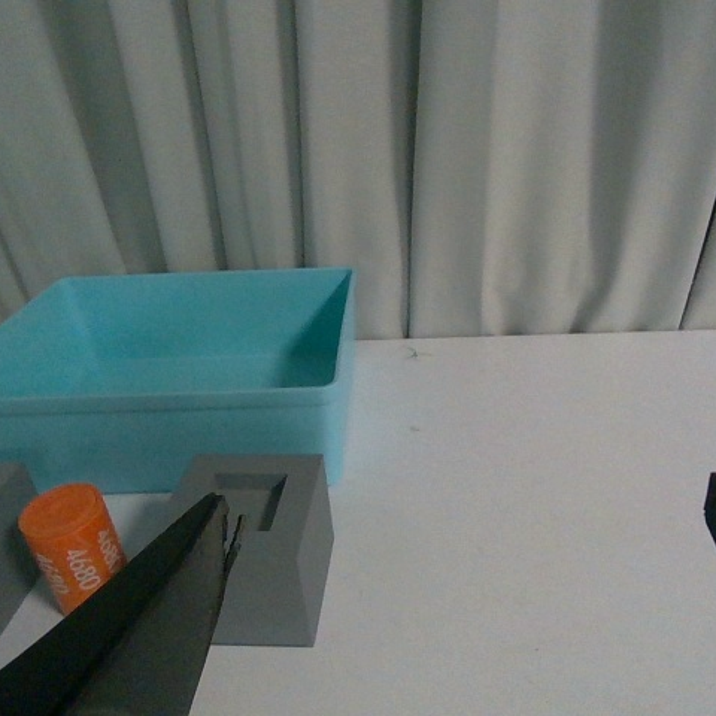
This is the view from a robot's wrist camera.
Determine the left-right offset of the orange cylinder from the fingertips. Give it in inches. A rough figure will do.
Left: 8 inches
Along the line the hand is pointing, how far ahead of the fingertips does the orange cylinder lie? Give it in inches. A rough figure will do.
7 inches
